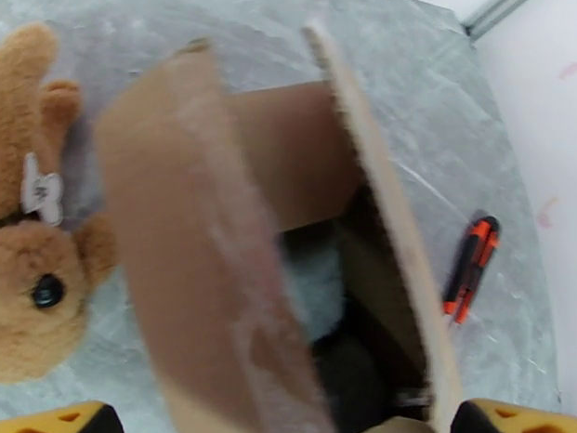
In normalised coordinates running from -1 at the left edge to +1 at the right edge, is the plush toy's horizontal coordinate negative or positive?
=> negative
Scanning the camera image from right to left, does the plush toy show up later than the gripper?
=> yes
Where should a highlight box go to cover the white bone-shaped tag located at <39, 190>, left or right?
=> left
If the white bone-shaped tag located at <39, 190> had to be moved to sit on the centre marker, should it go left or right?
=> right
